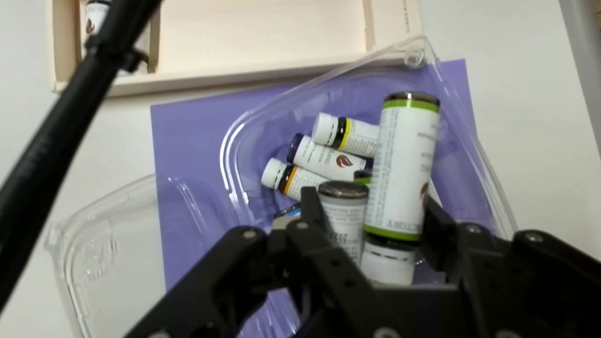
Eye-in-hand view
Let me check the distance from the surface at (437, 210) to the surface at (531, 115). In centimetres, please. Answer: About 19.0 centimetres apart.
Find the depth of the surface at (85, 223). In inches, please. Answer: 11.3 inches.
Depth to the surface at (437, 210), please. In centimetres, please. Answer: Estimated at 14.3 centimetres.
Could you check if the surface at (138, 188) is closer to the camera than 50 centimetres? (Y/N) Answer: Y
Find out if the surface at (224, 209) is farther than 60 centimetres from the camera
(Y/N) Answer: N
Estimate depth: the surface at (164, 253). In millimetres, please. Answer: 282 millimetres, roughly.
